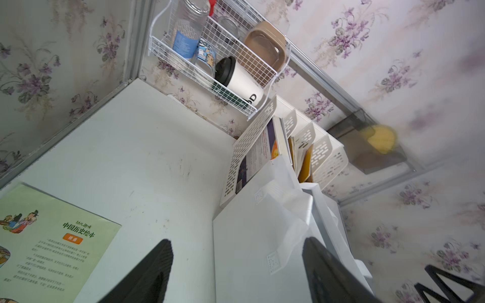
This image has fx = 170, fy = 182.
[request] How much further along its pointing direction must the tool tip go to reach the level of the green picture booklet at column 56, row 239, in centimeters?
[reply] 14.4 centimeters or so.
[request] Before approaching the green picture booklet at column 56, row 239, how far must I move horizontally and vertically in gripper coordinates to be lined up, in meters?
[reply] The gripper should go 0.332 meters to the left and 0.187 meters down.
